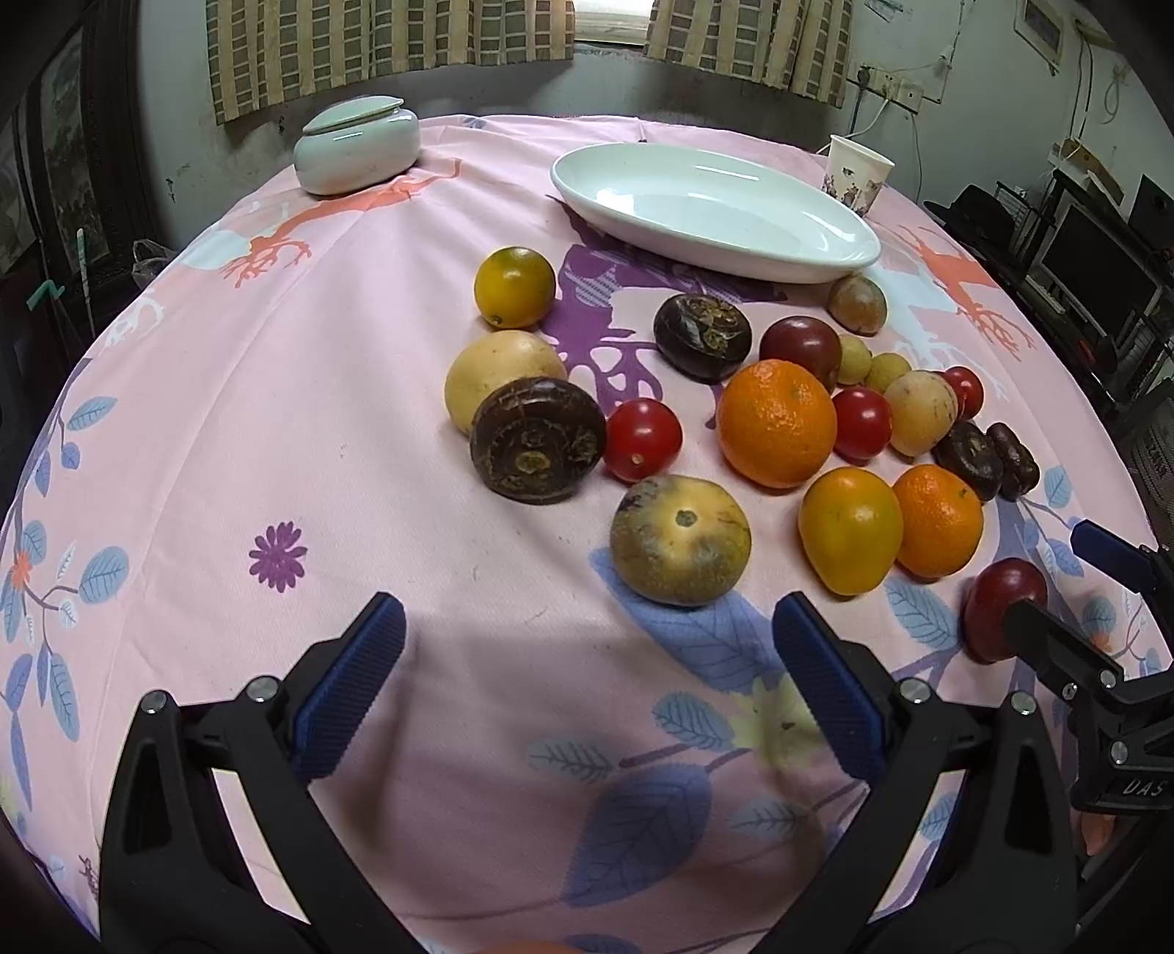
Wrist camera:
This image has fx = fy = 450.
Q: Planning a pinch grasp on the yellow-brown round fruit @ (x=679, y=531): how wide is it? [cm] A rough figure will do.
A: 4 cm.
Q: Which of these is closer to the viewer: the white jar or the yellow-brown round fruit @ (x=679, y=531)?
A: The yellow-brown round fruit.
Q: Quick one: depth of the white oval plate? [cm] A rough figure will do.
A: 31 cm.
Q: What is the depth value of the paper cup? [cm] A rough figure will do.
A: 31 cm.
